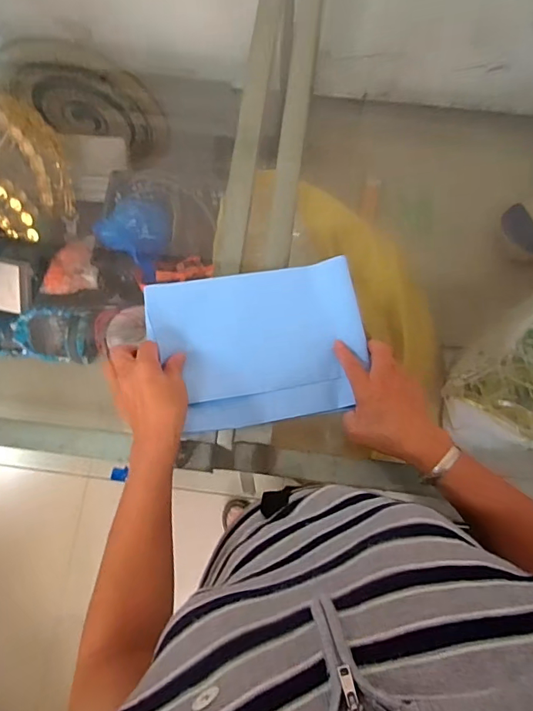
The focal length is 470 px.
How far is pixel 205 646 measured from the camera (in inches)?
12.56

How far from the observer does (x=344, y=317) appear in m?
0.65

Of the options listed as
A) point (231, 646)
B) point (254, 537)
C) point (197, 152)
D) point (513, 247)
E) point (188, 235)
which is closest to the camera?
point (231, 646)

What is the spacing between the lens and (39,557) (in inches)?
73.73

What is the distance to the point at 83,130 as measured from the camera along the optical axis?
6.761 ft

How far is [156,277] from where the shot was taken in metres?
1.25

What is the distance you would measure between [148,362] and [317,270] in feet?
0.88

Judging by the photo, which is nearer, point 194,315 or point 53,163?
point 194,315

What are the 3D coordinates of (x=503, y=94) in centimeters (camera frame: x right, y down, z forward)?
(84.8, -93.6, 166.9)

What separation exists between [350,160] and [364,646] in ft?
5.73

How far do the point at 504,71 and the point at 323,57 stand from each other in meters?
0.62

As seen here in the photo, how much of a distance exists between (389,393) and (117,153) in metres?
1.44

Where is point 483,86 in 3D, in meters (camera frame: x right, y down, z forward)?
(0.776, -0.963, 1.667)

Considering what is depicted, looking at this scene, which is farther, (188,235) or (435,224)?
(435,224)

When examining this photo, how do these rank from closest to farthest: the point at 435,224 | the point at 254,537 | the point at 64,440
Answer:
1. the point at 254,537
2. the point at 64,440
3. the point at 435,224

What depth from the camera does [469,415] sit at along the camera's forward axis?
1059mm

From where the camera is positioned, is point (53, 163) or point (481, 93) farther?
point (481, 93)

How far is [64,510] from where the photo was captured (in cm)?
190.7

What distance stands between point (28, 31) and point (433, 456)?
213.1cm

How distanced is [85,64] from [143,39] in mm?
285

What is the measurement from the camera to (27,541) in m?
1.87

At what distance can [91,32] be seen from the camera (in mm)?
1698

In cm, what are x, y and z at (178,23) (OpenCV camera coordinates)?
(-32.5, -122.4, 170.7)
